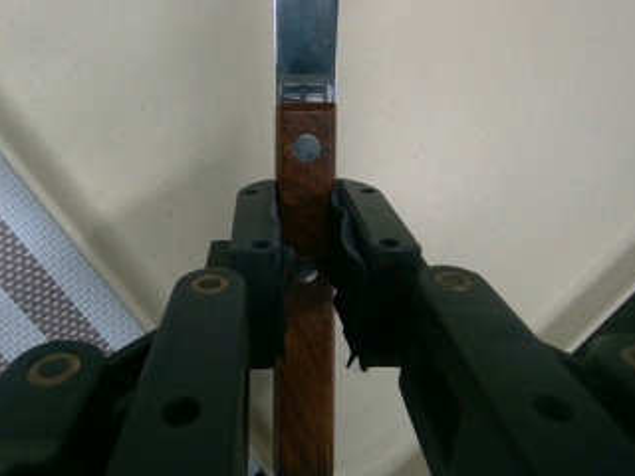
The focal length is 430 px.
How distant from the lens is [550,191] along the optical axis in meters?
0.171

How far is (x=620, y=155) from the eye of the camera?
18.2 centimetres

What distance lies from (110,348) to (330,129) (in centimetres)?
8.7

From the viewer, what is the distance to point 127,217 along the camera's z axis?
0.379 feet

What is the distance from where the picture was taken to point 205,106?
4.82 inches

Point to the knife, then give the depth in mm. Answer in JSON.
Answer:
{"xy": [306, 199], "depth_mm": 93}

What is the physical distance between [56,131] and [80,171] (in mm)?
12

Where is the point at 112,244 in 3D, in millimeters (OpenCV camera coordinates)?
(-57, 2, 114)

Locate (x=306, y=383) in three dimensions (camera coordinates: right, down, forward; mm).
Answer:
(-3, 34, 101)

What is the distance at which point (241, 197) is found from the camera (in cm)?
9.4

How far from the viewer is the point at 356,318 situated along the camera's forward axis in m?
0.083

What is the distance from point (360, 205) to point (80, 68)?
8.4 centimetres

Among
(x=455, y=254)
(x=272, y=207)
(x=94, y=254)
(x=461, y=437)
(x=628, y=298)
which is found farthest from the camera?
(x=628, y=298)

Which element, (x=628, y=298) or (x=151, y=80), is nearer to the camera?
(x=151, y=80)

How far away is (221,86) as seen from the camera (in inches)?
4.88

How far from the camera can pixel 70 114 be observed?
0.358 ft

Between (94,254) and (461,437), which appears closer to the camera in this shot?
(461,437)

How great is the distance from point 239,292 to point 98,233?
0.064 m

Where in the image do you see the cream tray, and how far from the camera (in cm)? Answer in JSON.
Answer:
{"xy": [493, 149], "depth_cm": 16.0}
